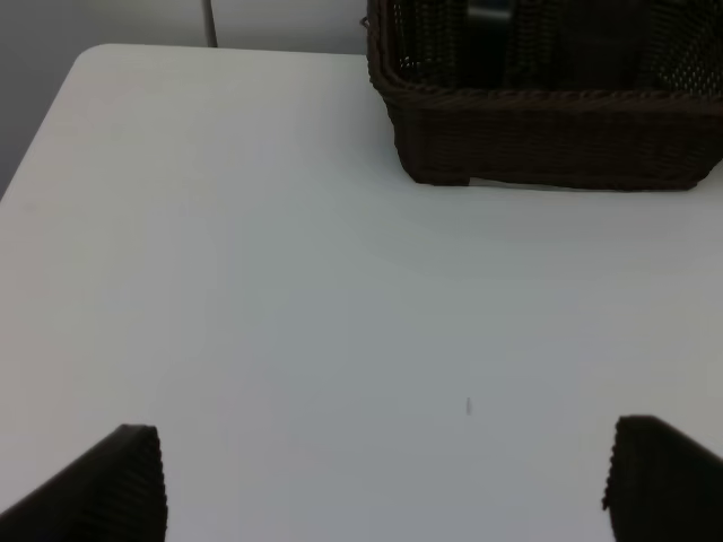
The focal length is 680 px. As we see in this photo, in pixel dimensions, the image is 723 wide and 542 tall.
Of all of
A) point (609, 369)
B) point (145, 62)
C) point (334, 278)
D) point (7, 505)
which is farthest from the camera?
point (145, 62)

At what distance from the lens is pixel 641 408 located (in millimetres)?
422

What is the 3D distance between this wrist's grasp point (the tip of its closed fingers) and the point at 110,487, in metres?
0.047

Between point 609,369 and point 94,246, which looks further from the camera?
point 94,246

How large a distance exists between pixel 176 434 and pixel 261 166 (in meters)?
0.234

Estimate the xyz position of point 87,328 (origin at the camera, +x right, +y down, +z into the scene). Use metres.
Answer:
(-0.181, 0.034, 0.446)

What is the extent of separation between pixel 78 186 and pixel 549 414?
381mm

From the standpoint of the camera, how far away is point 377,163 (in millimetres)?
556

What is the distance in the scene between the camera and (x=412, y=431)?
0.407 metres

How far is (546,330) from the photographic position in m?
0.456

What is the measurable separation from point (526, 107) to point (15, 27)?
1.667 ft

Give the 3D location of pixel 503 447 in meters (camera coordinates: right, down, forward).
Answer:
(0.079, 0.101, 0.402)

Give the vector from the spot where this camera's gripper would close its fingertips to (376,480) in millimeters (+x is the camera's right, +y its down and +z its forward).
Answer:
(2, 85, 264)

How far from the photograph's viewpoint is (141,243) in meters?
0.494

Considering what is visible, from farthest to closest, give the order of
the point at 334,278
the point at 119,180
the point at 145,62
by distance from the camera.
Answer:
the point at 145,62 → the point at 119,180 → the point at 334,278

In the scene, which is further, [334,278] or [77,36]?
[77,36]

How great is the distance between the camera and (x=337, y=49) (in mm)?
674

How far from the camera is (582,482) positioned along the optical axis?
1.281 ft

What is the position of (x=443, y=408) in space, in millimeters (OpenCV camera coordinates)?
(46, 81, 417)

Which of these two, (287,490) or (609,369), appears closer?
(287,490)

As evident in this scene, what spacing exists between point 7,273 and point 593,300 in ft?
1.317

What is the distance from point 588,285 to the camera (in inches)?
18.97

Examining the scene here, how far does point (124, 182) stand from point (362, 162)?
0.609 feet

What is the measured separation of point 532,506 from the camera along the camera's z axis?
1.250 ft

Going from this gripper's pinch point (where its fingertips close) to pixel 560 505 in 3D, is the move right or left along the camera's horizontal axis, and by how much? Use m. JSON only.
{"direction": "right", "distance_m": 0.104}

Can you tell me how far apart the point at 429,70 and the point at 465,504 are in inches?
15.27

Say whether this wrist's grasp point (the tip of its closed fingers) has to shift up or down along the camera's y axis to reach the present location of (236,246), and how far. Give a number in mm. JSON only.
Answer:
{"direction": "up", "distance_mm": 51}
